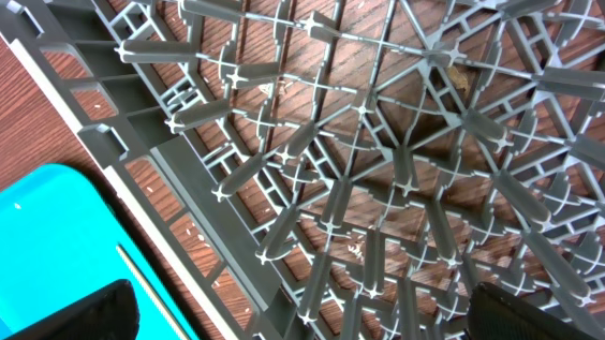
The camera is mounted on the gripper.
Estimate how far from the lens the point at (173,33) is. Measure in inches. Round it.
Approximately 11 in.
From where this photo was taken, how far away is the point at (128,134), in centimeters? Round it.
The camera is 25 cm from the point at (128,134).
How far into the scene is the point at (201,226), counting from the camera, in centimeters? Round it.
Its depth is about 27 cm.
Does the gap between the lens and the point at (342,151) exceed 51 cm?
No
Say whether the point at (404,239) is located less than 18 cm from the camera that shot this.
No
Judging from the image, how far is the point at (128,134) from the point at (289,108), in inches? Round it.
I'd say 5 in.
